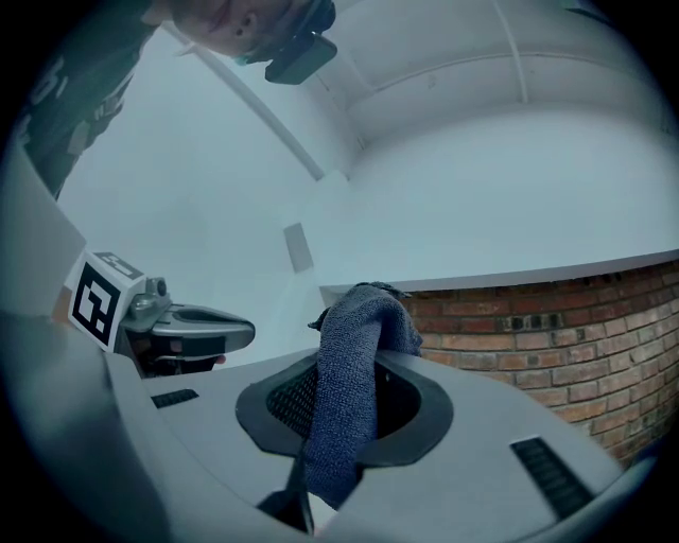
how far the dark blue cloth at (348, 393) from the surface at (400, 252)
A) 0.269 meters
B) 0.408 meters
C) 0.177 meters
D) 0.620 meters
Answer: D)
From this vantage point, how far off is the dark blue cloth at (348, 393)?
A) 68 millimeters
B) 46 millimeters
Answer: A)
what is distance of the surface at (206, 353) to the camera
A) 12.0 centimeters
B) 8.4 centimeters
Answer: A)
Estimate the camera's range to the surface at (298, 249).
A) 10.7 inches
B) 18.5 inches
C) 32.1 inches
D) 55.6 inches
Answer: C)
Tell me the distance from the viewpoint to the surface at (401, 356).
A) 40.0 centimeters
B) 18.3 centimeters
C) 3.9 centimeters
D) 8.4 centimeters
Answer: D)
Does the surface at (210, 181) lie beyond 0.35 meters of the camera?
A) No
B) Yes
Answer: B)
